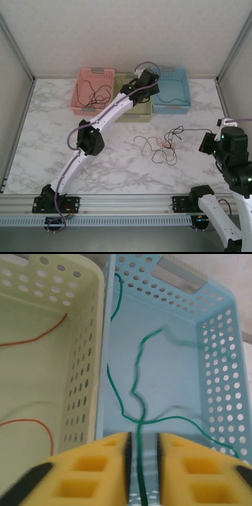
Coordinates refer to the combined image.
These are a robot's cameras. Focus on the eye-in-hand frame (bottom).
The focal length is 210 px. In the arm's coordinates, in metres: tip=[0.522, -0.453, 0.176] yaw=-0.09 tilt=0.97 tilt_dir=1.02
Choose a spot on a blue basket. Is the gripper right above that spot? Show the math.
Blue basket: at (221, 359)
Spot straight below the gripper: (66, 444)
Error right in the image ≈ 0.203 m
Error up in the image ≈ 0.130 m
Image right, in the arm's axes = (cos(yaw), sin(yaw)) = (cos(-0.09), sin(-0.09)) = (0.996, -0.090)
Image up, in the arm's axes = (-sin(yaw), cos(yaw)) = (0.090, 0.996)
Move = error right × image right + error up × image up = 0.203 × (0.996, -0.090) + 0.130 × (0.090, 0.996) = (0.214, 0.111) m
New position = tip + move = (0.522, -0.453) + (0.214, 0.111) = (0.736, -0.342) m
Length of the move = √(0.214² + 0.111²) = 0.241 m
Lined up (within 0.02 m)? 0.241 ≥ 0.02, so no
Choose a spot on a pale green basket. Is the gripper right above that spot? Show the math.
Pale green basket: at (83, 359)
Spot straight below the gripper: (66, 444)
Error right in the image ≈ -0.006 m (as if seen from straight overhead; perspective puts the point's pixel right of the landing spot)
Error up in the image ≈ 0.079 m
Image right, in the arm's axes = (cos(yaw), sin(yaw)) = (cos(-0.09), sin(-0.09)) = (0.996, -0.090)
Image up, in the arm's axes = (-sin(yaw), cos(yaw)) = (0.090, 0.996)
Move = error right × image right + error up × image up = -0.006 × (0.996, -0.090) + 0.079 × (0.090, 0.996) = (0.001, 0.079) m
New position = tip + move = (0.522, -0.453) + (0.001, 0.079) = (0.523, -0.374) m
Length of the move = √(0.001² + 0.079²) = 0.079 m
Lined up (within 0.02 m)? 0.079 ≥ 0.02, so no
